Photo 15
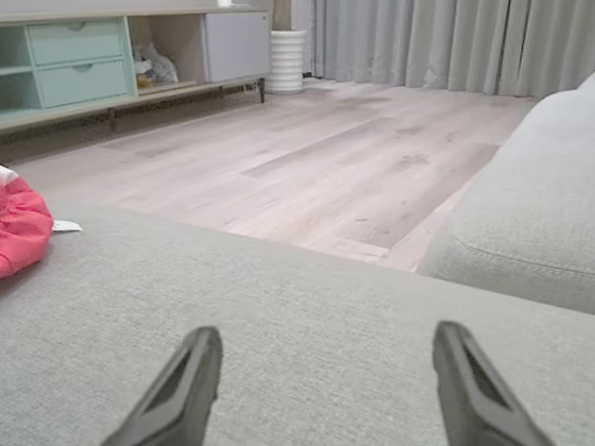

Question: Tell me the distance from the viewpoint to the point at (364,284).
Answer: 38.4 cm from the camera.

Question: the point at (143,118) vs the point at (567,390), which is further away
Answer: The point at (143,118) is more distant.

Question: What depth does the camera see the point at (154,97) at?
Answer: About 248.3 cm from the camera.

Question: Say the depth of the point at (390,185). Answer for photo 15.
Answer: About 178.2 cm from the camera.

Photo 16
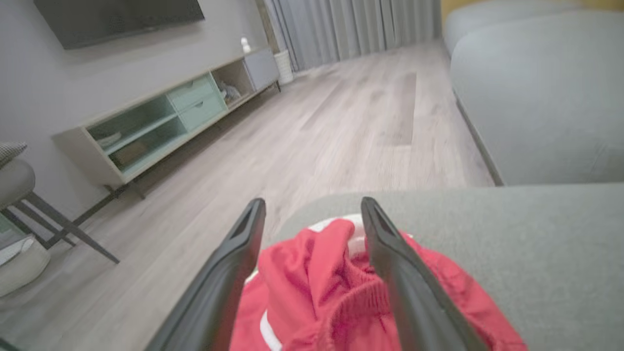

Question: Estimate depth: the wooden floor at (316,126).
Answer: Around 158.8 cm.

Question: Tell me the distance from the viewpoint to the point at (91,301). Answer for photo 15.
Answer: It's roughly 34.6 cm from the lens.

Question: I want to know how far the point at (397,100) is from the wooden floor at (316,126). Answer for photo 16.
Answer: I get 56.2 cm.

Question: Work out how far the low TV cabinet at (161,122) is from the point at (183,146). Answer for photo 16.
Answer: Looks like 57.5 cm.

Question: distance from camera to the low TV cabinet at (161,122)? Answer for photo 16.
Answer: It's about 156.3 cm away.

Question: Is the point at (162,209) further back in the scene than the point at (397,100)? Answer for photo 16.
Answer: nope

